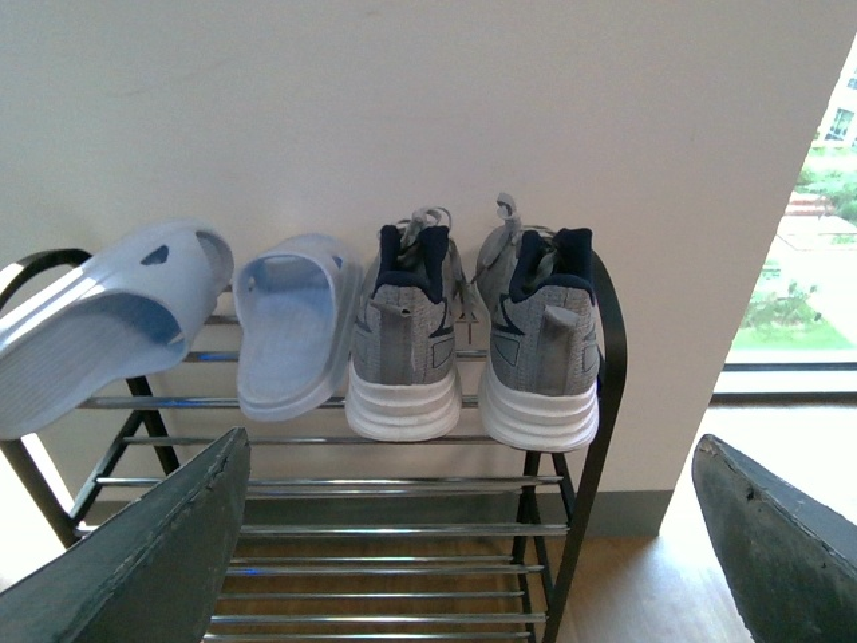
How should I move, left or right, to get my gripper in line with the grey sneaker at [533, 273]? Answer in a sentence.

To grasp the grey sneaker at [533, 273], the jaws have to slide right.

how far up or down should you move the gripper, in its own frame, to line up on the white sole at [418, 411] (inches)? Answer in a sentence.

For the arm to point straight at the white sole at [418, 411], its up/down shift in the tool frame is 6.0 in down.

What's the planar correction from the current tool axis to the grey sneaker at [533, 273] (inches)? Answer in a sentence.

The alignment correction needed for the grey sneaker at [533, 273] in the tool frame is 2.2 in to the right and 2.6 in down.

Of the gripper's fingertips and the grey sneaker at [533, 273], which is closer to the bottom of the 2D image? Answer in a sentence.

The gripper's fingertips are nearer the bottom of the 2D image than the grey sneaker at [533, 273].

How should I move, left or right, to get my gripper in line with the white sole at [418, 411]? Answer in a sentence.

To grasp the white sole at [418, 411], the jaws have to slide left.

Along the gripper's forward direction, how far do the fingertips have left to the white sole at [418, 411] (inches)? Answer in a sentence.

Along where the gripper points, the separation between its tips and the white sole at [418, 411] is 7.8 in.

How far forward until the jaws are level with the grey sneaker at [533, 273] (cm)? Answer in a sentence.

Counting only the direction the gripper points, the grey sneaker at [533, 273] is ahead of the jaw tips by 22.5 cm.

